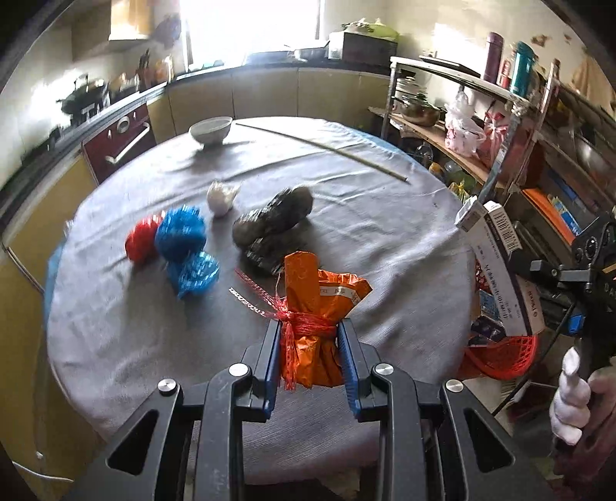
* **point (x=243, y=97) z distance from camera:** 121 cm
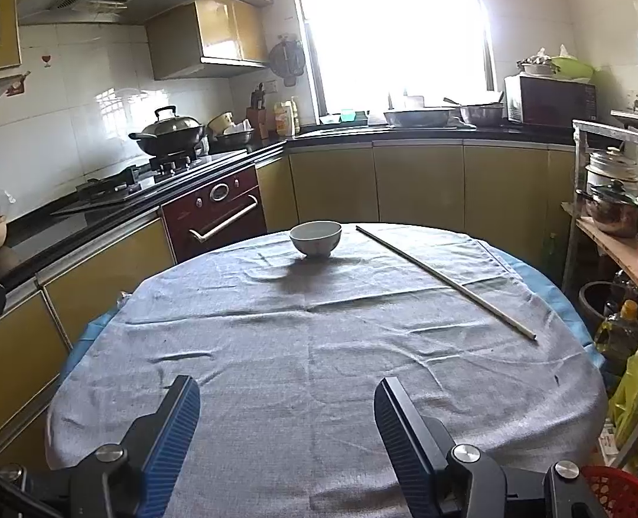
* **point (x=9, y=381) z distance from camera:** 49 cm
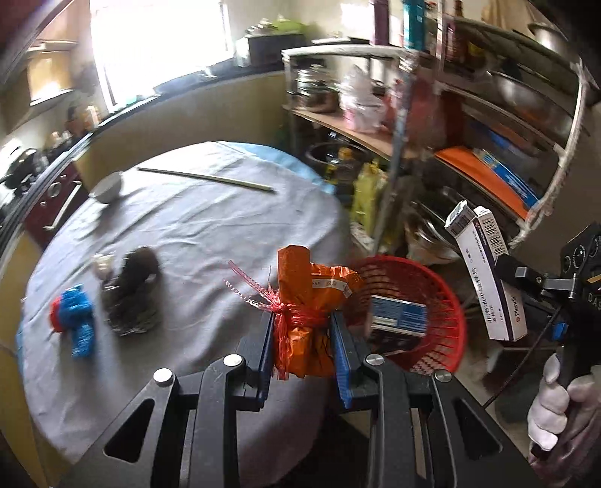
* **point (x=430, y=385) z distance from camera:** 6 cm
